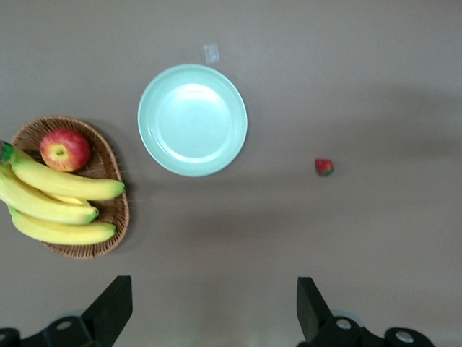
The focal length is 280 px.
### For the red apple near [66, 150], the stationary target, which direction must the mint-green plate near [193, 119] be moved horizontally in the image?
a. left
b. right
a

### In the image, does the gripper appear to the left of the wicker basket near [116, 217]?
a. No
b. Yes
a

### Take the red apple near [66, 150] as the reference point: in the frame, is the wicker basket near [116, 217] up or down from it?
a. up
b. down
b

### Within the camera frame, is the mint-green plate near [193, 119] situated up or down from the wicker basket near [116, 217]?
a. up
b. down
a

